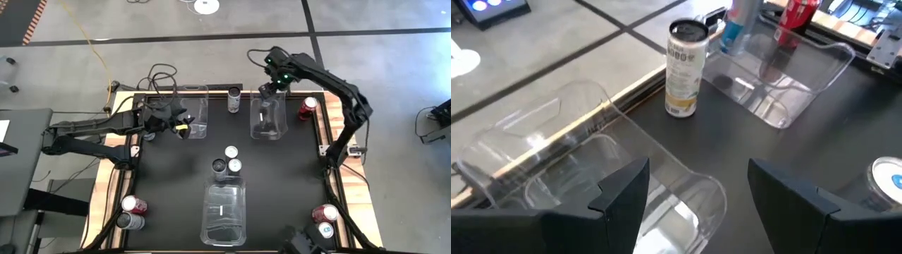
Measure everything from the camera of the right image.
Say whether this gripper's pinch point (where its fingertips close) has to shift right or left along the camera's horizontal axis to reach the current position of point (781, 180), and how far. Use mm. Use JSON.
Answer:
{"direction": "right", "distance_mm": 26}

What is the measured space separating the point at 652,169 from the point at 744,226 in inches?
6.07

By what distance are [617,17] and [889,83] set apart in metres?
2.179

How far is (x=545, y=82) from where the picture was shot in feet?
5.279

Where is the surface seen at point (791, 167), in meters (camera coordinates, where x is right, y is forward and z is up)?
(0.182, 0.367, -0.062)

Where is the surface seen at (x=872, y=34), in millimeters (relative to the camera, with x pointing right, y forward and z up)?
(516, 603, 253)

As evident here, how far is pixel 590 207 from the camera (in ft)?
0.198

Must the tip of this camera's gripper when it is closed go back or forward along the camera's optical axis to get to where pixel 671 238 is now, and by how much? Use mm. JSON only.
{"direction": "forward", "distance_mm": 187}

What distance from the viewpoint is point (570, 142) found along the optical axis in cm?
36.0

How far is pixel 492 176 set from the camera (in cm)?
30.2

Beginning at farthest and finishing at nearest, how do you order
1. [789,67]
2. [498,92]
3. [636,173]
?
[498,92] > [789,67] > [636,173]

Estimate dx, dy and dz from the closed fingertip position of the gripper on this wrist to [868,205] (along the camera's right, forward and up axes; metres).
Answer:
(0.178, 0.114, -0.057)

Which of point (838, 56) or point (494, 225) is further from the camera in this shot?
point (838, 56)

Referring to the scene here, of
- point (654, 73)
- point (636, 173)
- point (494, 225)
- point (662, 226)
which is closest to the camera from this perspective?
point (494, 225)

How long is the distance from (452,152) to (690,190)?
1.598 m

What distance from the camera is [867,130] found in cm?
41.8

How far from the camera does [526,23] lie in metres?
2.031

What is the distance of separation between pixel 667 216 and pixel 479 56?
7.252 ft

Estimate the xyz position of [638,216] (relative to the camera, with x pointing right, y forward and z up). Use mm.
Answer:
(-16, 87, -34)

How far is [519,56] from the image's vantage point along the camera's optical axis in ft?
5.790

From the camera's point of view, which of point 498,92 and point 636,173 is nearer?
point 636,173

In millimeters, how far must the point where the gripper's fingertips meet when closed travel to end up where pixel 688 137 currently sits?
283

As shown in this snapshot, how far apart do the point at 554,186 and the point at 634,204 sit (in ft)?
0.998

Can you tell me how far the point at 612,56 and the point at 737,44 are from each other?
62.16 inches

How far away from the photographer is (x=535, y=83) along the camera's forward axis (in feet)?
5.267

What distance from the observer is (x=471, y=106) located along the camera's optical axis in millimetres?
1463

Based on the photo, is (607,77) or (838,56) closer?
(838,56)
